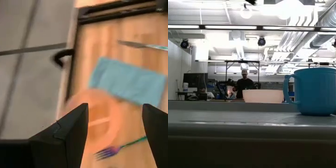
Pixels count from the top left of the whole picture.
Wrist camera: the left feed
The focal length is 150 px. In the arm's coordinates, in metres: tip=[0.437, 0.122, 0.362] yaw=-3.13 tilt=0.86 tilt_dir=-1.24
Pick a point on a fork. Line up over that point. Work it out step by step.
Fork: pixel (117, 150)
Spot straight below the gripper: (153, 145)
Error right in the image ≈ -0.099 m
Error up in the image ≈ -0.010 m
Image right, in the arm's axes = (cos(yaw), sin(yaw)) = (cos(-3.13), sin(-3.13)) = (-1.000, -0.012)
Image up, in the arm's axes = (-sin(yaw), cos(yaw)) = (0.012, -1.000)
Move = error right * image right + error up * image up = -0.099 * (-1.000, -0.012) + (-0.010) * (0.012, -1.000) = (0.099, 0.011) m
Target = tip + move = (0.437, 0.122) + (0.099, 0.011) = (0.536, 0.133) m
Distance to move = sqrt(0.099^2 + 0.011^2) = 0.100 m
Already lined up (within 0.02 m)? 0.100 >= 0.02, so no
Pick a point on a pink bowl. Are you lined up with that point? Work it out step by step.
Pink bowl: pixel (94, 116)
Spot straight below the gripper: (153, 145)
Error right in the image ≈ -0.169 m
Error up in the image ≈ 0.090 m
Image right, in the arm's axes = (cos(yaw), sin(yaw)) = (cos(-3.13), sin(-3.13)) = (-1.000, -0.012)
Image up, in the arm's axes = (-sin(yaw), cos(yaw)) = (0.012, -1.000)
Move = error right * image right + error up * image up = -0.169 * (-1.000, -0.012) + 0.090 * (0.012, -1.000) = (0.170, -0.088) m
Target = tip + move = (0.437, 0.122) + (0.170, -0.088) = (0.607, 0.034) m
Distance to move = sqrt(0.170^2 + (-0.088)^2) = 0.191 m
Lined up (within 0.02 m)? 0.191 >= 0.02, so no
